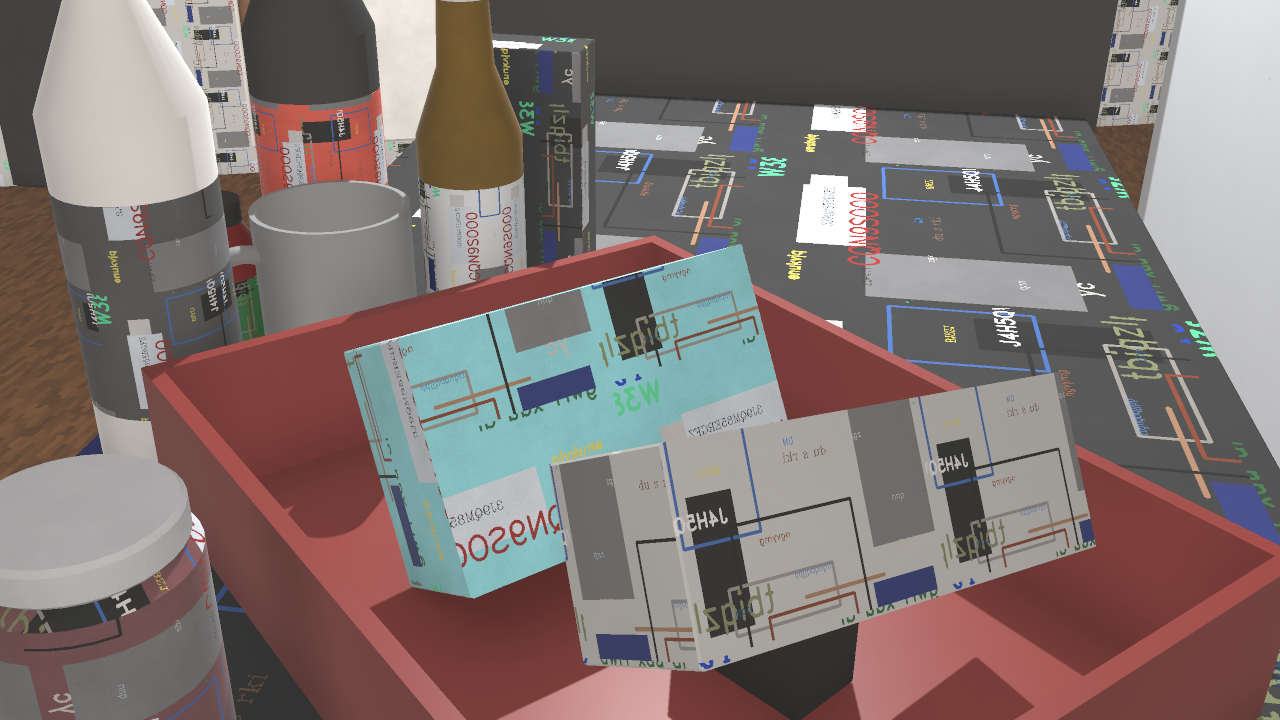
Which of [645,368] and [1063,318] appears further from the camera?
[1063,318]

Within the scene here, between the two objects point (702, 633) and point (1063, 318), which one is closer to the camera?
point (702, 633)

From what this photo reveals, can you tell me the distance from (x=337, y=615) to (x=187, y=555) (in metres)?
0.05

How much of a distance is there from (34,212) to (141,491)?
11.271 ft

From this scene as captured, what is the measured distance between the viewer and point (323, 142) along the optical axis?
73.8 centimetres

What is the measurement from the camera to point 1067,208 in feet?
3.37

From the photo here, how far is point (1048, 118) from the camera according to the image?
1.26 meters

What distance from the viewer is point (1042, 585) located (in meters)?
0.57

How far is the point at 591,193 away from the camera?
0.79 metres

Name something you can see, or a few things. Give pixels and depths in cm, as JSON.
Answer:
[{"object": "box", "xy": [814, 522], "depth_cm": 40.8}]

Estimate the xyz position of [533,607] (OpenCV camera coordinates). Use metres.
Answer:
(-0.046, 0.108, 0.555)

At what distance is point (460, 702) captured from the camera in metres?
0.50

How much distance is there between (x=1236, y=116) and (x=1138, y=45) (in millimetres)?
3534

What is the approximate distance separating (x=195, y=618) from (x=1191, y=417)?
0.55 metres

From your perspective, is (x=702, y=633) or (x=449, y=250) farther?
(x=449, y=250)

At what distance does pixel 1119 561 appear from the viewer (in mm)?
530

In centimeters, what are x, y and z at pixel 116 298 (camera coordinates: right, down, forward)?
(-24.3, -2.9, 59.4)

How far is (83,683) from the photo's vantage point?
0.41 meters
